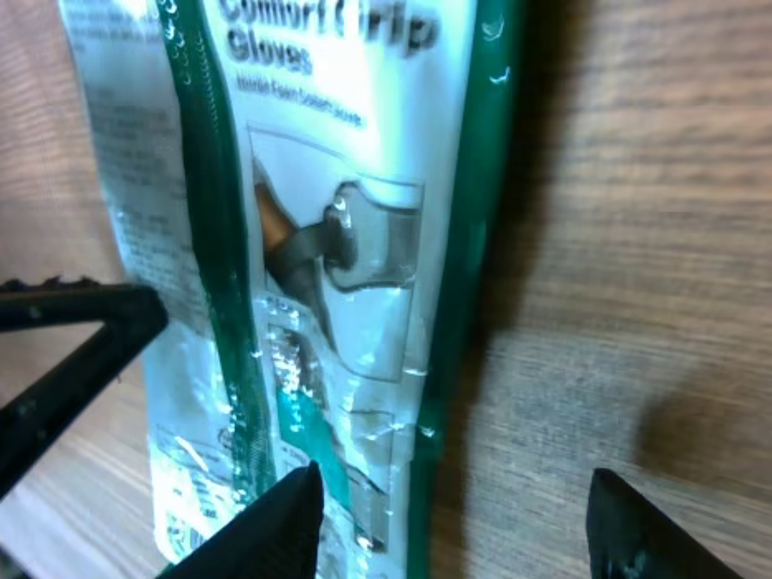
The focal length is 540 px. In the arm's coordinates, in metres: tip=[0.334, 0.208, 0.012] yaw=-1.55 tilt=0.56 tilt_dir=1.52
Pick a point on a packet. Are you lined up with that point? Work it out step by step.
Packet: at (300, 118)
Spot straight below the gripper: (514, 424)
Offset right in the picture ≈ -0.036 m
Offset up in the picture ≈ 0.061 m
Picture right, in the arm's axes = (cos(yaw), sin(yaw)) = (cos(-1.55), sin(-1.55)) = (0.021, -1.000)
Picture up, in the arm's axes = (-sin(yaw), cos(yaw)) = (1.000, 0.021)
Move = offset right · picture right + offset up · picture up = -0.036 · (0.021, -1.000) + 0.061 · (1.000, 0.021) = (0.060, 0.037) m
Target = tip + move = (0.334, 0.208) + (0.060, 0.037) = (0.394, 0.245) m
Distance to move = √(0.060² + 0.037²) = 0.070 m
Lined up (within 0.02 m)? 0.070 ≥ 0.02, so no
